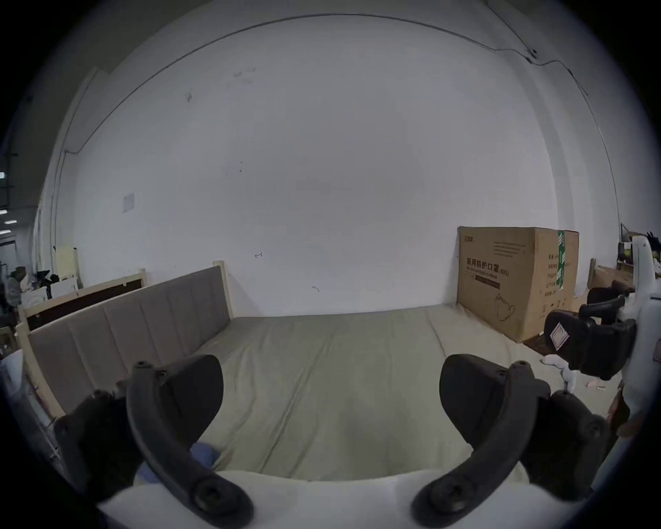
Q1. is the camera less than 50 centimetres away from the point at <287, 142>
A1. No

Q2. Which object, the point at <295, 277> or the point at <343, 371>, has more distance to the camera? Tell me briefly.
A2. the point at <295, 277>

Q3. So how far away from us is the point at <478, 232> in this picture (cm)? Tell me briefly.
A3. Roughly 87.3 centimetres from the viewpoint.

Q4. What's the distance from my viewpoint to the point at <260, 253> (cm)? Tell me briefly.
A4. It's 112.7 centimetres away.

